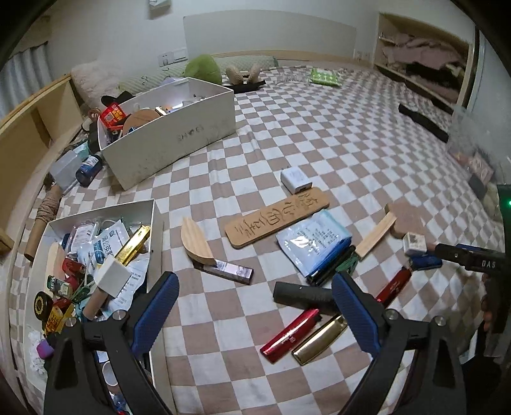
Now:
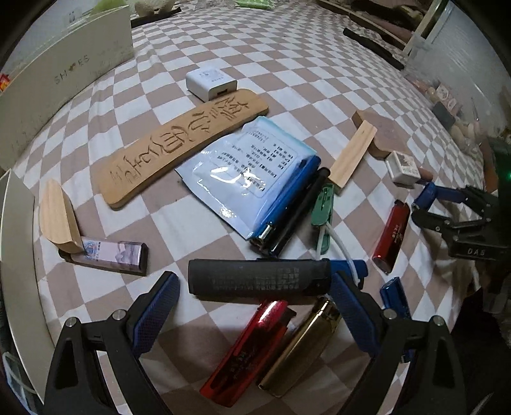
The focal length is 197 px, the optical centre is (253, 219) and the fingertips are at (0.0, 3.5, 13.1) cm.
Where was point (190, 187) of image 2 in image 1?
[281, 246]
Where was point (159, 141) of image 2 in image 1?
[265, 216]
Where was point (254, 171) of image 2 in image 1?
[315, 243]
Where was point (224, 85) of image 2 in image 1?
[304, 185]
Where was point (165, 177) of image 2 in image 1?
[268, 238]
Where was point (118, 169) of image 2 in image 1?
[240, 227]
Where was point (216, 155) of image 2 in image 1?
[296, 231]
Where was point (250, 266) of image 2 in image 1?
[304, 288]
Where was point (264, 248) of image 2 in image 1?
[313, 282]
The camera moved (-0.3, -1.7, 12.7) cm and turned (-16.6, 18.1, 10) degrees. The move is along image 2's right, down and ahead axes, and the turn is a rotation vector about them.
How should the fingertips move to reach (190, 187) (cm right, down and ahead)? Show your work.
Same point in image 1: (281, 246)
Lens distortion: too large to triangulate
Depth ≈ 12.5 cm
Right of the camera ≈ -4.2 cm
Down from the camera ≈ -2.1 cm
From the fingertips = (right, down, depth) - fingertips = (-4.2, -2.1, 12.5) - (0.0, 3.5, 13.1) = (-4.2, -5.6, -0.6) cm
Between the fingers? no
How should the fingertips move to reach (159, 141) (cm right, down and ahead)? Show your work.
Same point in image 1: (265, 216)
Lens distortion: too large to triangulate
Depth ≈ 13.5 cm
Right of the camera ≈ -7.5 cm
Down from the camera ≈ -6.2 cm
From the fingertips = (right, down, depth) - fingertips = (-7.5, -6.2, 13.5) - (0.0, 3.5, 13.1) = (-7.5, -9.7, 0.4) cm
Between the fingers? no
